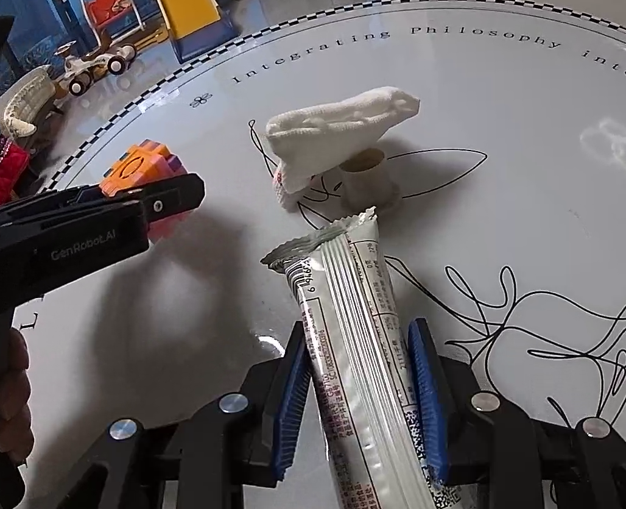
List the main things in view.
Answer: There is a long shiny wrapper between gripper jaws, a white cloth item, a small pale cup-like object, an orange and pink toy-like object in another gripper, and some toys in the background.
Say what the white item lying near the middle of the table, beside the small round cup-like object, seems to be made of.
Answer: Soft fabric
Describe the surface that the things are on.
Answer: They are on a glossy pale grey table with black line drawings, printed lettering and a checkered edge.
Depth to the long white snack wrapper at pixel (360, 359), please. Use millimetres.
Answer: The long white snack wrapper at pixel (360, 359) lies at roughly 99 millimeters from the camera.
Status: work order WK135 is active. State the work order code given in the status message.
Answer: WK135
